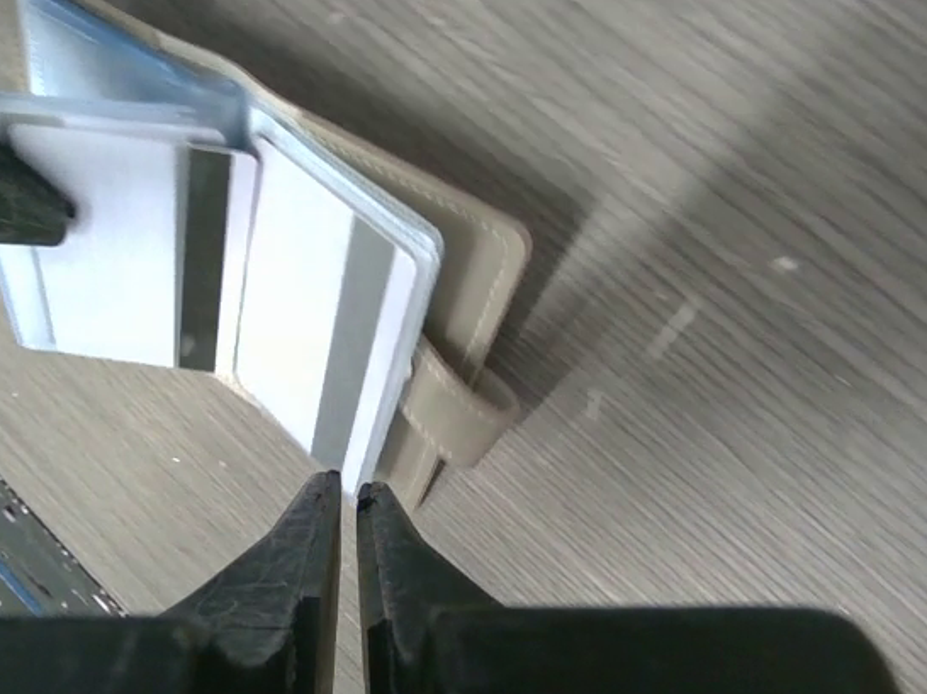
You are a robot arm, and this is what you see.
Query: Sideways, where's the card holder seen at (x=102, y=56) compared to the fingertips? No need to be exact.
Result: From here, 2 in to the left.
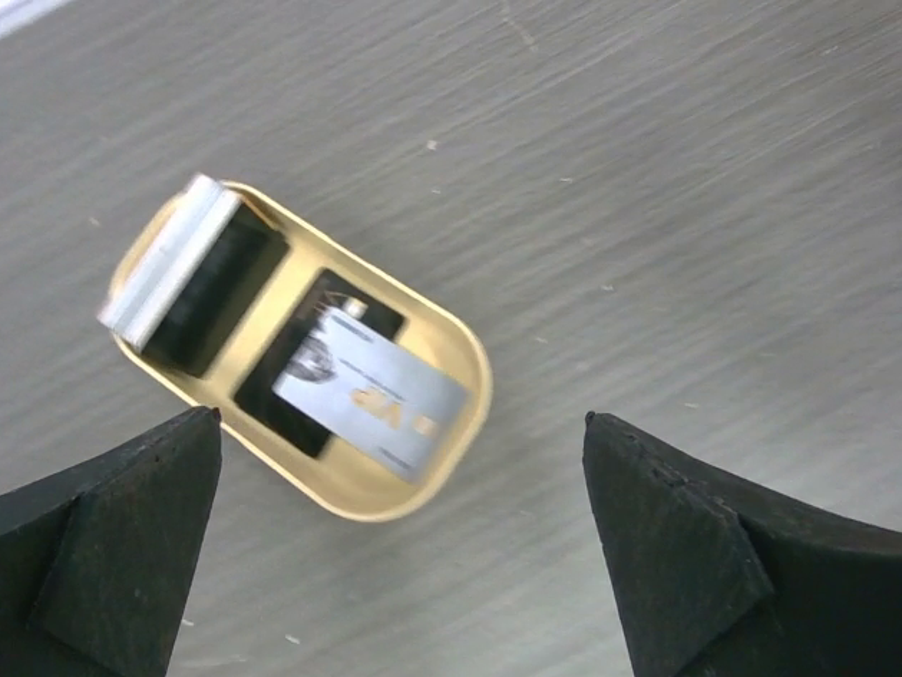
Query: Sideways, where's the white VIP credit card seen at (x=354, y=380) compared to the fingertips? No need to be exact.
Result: From here, 1 in to the left.
